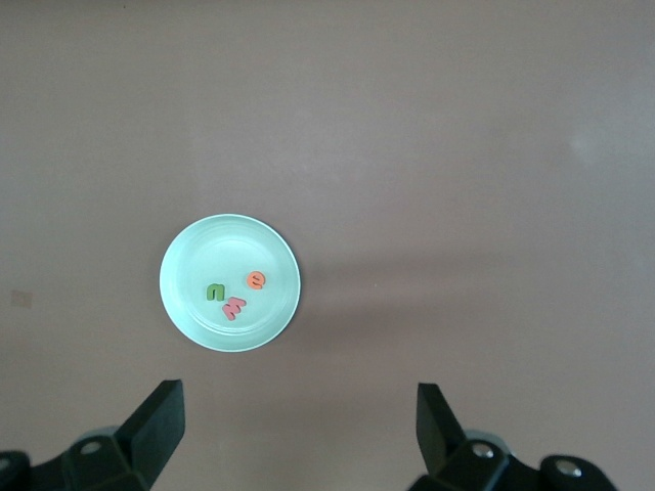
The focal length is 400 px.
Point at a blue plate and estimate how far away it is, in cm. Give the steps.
Location: (228, 275)
Endpoints: (160, 283), (300, 283)
Size in the image = 300 - 160 = 140 px
True size ~ 19.9 cm
Distance = focal length * true size / size in the image = 400 * 19.9 / 140 = 56.9 cm
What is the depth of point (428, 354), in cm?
59.5
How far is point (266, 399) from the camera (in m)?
0.602
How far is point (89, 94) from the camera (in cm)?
55.3
